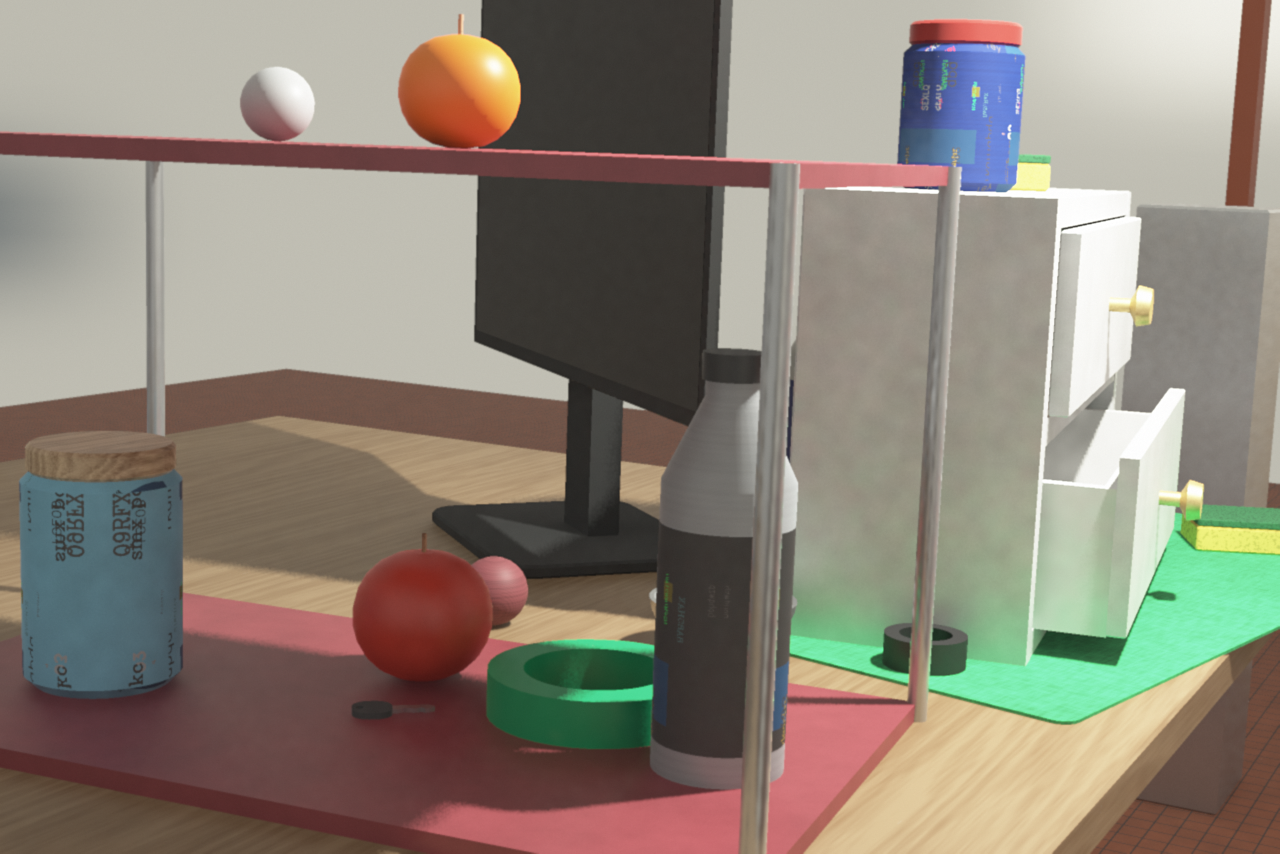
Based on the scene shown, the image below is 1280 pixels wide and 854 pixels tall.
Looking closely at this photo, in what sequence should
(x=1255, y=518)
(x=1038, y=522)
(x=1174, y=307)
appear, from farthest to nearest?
(x=1174, y=307) > (x=1255, y=518) > (x=1038, y=522)

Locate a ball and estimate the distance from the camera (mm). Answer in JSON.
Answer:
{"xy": [277, 104], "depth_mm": 958}

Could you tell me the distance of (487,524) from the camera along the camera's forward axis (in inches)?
54.69

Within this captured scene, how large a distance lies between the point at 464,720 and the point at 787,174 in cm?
37.9

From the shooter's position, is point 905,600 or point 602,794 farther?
point 905,600

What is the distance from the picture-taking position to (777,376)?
676mm

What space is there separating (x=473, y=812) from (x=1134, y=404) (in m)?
2.062

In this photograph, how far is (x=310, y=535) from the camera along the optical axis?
54.09 inches

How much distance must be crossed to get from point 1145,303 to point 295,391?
5843mm

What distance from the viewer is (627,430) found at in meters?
6.170

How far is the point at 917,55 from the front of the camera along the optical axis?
1.165 m

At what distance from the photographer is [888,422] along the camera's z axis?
1090mm

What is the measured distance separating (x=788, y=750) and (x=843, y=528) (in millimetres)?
246

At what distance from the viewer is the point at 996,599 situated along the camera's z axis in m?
1.080

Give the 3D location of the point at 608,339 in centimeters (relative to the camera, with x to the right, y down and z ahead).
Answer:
(-2.2, -6.2, 127.9)

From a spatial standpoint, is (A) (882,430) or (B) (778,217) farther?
(A) (882,430)

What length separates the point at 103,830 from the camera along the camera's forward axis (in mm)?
781

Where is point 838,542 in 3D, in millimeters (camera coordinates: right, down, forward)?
(123, 72, 1111)
